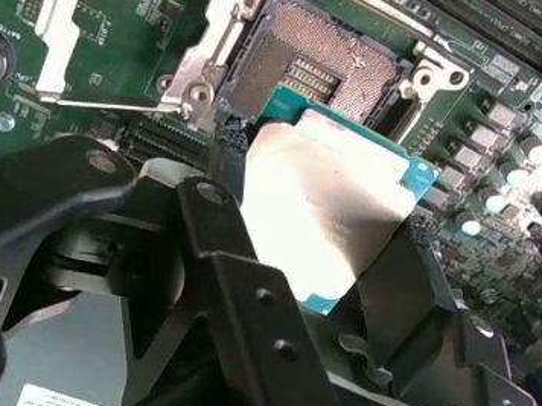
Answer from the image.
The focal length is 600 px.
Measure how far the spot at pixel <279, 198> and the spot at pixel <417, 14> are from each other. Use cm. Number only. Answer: 10.9
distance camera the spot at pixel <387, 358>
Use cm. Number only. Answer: 13.5
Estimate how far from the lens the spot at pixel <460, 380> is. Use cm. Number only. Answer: 10.2
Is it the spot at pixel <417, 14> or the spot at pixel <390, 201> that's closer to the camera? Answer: spot at pixel <390, 201>
